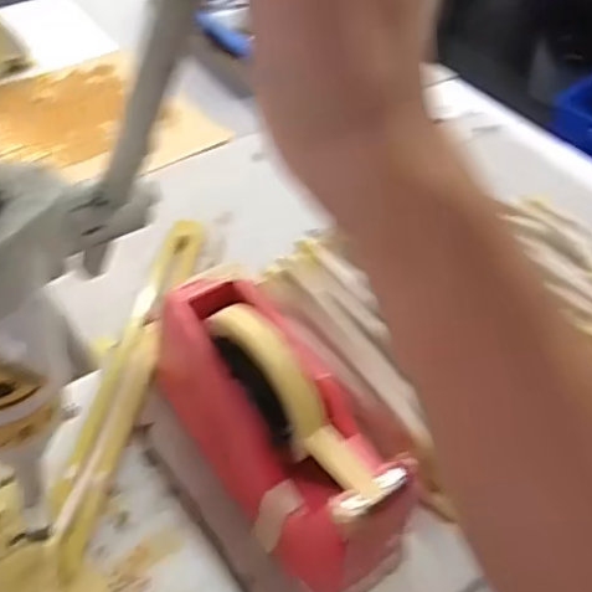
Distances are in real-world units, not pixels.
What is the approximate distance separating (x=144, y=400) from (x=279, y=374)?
14.1 cm

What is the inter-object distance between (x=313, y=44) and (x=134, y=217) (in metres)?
0.217

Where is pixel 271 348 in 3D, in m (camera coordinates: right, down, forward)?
(-0.015, 0.029, 0.421)

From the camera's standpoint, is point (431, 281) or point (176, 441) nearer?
point (431, 281)

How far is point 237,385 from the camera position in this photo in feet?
1.466

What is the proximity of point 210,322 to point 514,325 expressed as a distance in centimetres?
25.5

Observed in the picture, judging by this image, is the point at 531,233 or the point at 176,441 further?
the point at 531,233

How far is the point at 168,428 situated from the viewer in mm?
506

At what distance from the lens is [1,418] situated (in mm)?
314

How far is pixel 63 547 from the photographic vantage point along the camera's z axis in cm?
44.0

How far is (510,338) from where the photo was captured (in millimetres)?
220

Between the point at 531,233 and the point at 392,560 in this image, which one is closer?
the point at 392,560

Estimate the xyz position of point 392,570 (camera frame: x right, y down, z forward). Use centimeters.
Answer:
(5.7, 16.3, 46.1)

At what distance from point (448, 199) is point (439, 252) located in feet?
0.057

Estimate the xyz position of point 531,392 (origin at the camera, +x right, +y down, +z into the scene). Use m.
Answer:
(0.071, 0.028, 0.228)

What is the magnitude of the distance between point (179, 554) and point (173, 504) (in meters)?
0.033

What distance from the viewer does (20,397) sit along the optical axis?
308 millimetres

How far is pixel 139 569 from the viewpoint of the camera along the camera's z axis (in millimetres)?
449

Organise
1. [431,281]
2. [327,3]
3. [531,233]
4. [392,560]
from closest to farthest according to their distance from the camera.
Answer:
1. [327,3]
2. [431,281]
3. [392,560]
4. [531,233]

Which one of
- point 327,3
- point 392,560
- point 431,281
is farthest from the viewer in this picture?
point 392,560

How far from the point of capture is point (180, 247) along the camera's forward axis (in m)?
0.619

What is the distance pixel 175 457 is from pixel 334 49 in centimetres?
38.3

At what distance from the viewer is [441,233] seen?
0.204 m
